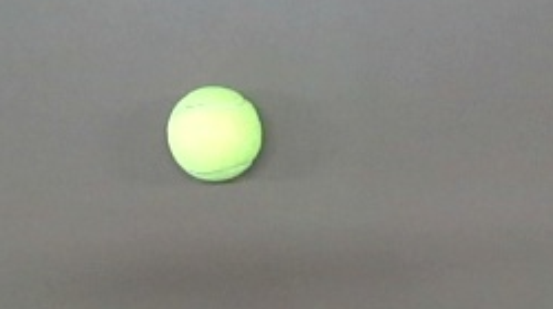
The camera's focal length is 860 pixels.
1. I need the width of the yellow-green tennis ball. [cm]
Approximately 6.6 cm.
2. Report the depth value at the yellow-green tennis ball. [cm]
The depth is 59.1 cm.
